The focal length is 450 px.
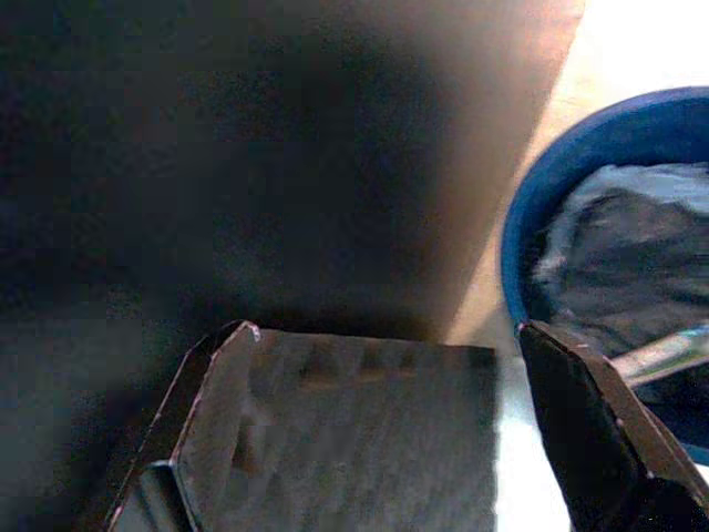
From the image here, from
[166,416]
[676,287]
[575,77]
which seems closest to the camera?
[166,416]

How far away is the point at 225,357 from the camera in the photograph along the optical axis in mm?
90

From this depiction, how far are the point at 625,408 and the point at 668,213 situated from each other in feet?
1.482

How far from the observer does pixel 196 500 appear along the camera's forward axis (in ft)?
0.234

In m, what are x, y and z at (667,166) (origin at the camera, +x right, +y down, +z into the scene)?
(0.318, -0.101, 0.461)

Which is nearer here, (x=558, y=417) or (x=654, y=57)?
(x=558, y=417)

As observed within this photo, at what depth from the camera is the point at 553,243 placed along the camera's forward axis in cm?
48.1

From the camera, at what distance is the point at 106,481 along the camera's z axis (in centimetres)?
6.1

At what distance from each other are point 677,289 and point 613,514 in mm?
445

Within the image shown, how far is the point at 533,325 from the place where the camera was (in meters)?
0.108

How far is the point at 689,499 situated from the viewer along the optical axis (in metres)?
0.063

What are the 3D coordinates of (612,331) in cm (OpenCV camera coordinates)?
(25.4, 6.7, 45.0)

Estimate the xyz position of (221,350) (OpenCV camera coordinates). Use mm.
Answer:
(-27, 17, 88)

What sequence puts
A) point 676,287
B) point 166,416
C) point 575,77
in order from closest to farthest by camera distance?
point 166,416 → point 676,287 → point 575,77

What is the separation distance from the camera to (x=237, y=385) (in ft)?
0.321

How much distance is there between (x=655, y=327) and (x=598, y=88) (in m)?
0.383

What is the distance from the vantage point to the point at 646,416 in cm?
7.4

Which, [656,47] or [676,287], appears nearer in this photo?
[676,287]

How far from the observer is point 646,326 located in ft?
1.436

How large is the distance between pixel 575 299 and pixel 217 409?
0.460m
